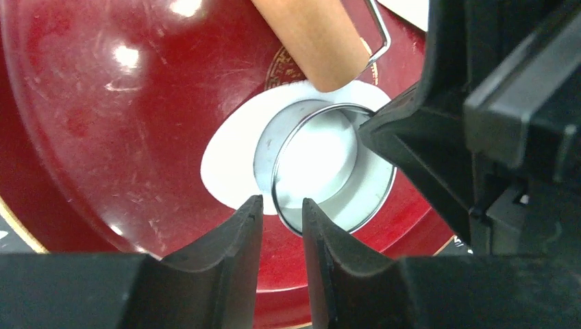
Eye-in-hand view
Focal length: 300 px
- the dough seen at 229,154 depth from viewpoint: 16 centimeters
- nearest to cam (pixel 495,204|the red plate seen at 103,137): pixel 495,204
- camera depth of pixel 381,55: 17 centimeters
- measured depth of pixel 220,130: 15 centimeters
